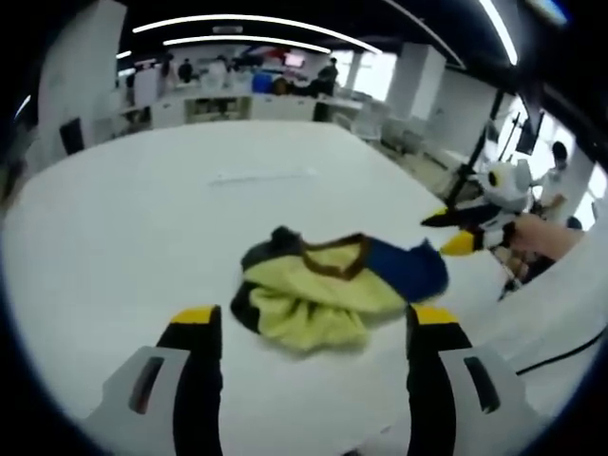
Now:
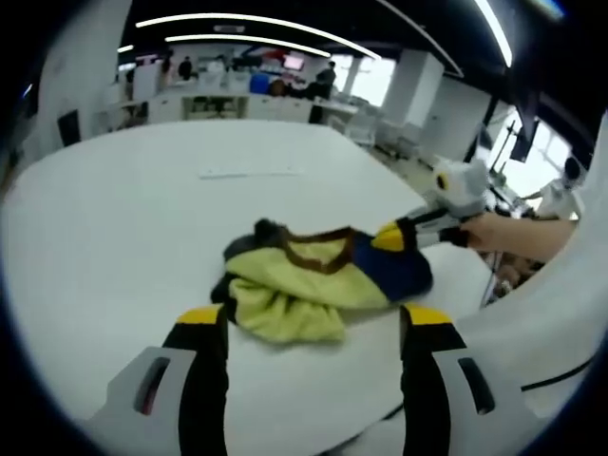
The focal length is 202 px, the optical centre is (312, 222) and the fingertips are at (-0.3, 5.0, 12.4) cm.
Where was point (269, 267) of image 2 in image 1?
[289, 275]
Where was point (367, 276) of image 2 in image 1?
[383, 280]
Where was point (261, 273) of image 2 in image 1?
[282, 281]
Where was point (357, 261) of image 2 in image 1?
[372, 266]
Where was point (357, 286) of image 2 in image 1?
[375, 290]
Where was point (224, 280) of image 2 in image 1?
[244, 290]
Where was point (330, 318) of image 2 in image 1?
[353, 323]
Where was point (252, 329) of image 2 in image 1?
[275, 337]
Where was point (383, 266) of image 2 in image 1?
[399, 270]
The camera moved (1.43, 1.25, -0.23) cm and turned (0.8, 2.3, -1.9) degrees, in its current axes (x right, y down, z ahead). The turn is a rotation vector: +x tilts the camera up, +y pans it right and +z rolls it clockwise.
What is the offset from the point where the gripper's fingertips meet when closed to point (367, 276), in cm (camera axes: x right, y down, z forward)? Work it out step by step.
Same point in image 1: (383, 280)
Lens distortion: small
With the camera's turn undone = (383, 280) rotated by (-0.8, -2.3, 1.9) degrees = (372, 284)
Disparity in y = 284 - 276 = 8 px, too small to triangulate
Estimated depth ~ 27.7 cm
Right of the camera ~ 7.9 cm
Down from the camera ~ 7.8 cm
Offset = (right, down, depth) - fingertips = (7.9, 7.8, 27.7) - (-0.3, 5.0, 12.4) = (8.2, 2.8, 15.3) cm
Is that point where the fingertips would close? no
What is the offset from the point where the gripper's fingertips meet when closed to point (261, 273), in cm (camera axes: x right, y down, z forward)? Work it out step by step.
Same point in image 1: (282, 281)
Lens distortion: too large to triangulate
Estimated depth ~ 23.6 cm
Right of the camera ~ -6.2 cm
Down from the camera ~ 6.2 cm
Offset = (right, down, depth) - fingertips = (-6.2, 6.2, 23.6) - (-0.3, 5.0, 12.4) = (-5.9, 1.2, 11.2) cm
Is that point where the fingertips would close? no
